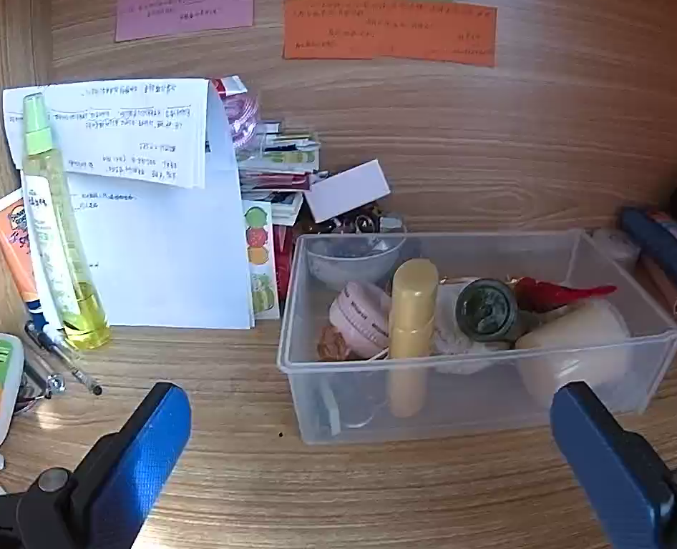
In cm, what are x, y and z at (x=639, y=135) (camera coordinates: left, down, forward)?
(-35.6, -16.6, 41.6)

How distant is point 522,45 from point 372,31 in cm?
15.5

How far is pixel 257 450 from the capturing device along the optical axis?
26.2 cm

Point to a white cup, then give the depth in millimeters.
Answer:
(576, 347), 226 millimeters

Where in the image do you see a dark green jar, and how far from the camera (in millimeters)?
(486, 309), 262 millimeters

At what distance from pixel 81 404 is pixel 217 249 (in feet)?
0.547

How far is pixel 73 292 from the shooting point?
0.315 meters

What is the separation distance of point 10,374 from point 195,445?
167mm

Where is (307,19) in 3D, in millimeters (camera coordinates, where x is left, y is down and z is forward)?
(33, -240, 366)

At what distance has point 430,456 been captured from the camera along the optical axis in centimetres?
25.6

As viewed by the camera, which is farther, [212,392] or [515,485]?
[212,392]

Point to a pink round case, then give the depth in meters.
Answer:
(357, 317), 0.299 meters

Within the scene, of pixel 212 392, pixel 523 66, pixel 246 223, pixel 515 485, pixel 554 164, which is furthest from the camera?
pixel 554 164

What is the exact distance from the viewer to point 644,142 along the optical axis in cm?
41.9

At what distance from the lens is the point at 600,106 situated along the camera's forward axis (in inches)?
15.87

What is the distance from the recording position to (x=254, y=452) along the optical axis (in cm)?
26.1

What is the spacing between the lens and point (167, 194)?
32.0cm

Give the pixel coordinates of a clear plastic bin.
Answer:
(300,372)

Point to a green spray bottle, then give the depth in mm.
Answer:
(59,229), 289 mm

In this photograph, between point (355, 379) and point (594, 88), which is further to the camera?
point (594, 88)

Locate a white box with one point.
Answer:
(346,190)

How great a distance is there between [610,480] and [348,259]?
0.309 metres

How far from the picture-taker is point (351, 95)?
1.332 feet
